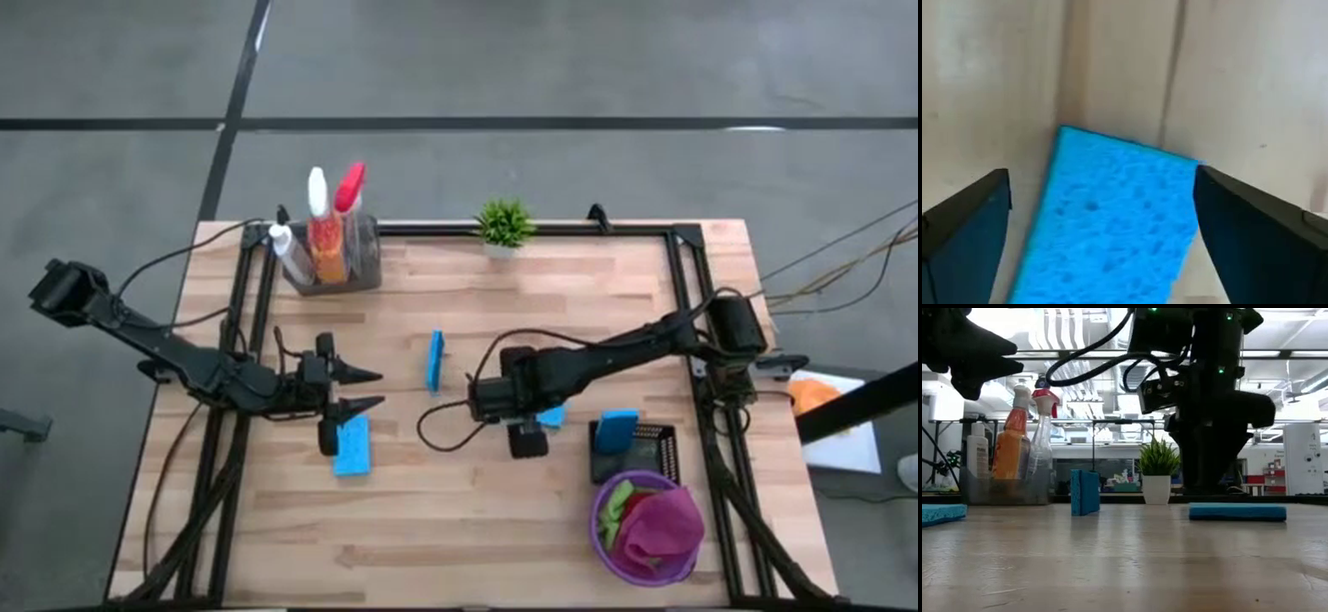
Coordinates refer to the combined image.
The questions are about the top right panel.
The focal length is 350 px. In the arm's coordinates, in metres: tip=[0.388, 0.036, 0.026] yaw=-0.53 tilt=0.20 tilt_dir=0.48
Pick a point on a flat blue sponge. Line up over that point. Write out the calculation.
Flat blue sponge: at (1104, 228)
Going straight down, the gripper lands at: (1095, 162)
Offset right in the picture ≈ 0.005 m
Offset up in the picture ≈ -0.028 m
Picture right, in the arm's axes = (cos(yaw), sin(yaw)) = (cos(-0.53), sin(-0.53)) = (0.863, -0.506)
Picture up, in the arm's axes = (-sin(yaw), cos(yaw)) = (0.506, 0.863)
Move = offset right × picture right + offset up × picture up = 0.005 × (0.863, -0.506) + (-0.028) × (0.506, 0.863) = (-0.010, -0.027) m
Target = tip + move = (0.388, 0.036) + (-0.010, -0.027) = (0.378, 0.009) m
Length of the move = √((-0.010)² + (-0.027)²) = 0.029 m
Already lined up (within 0.02 m)? 0.029 ≥ 0.02, so no
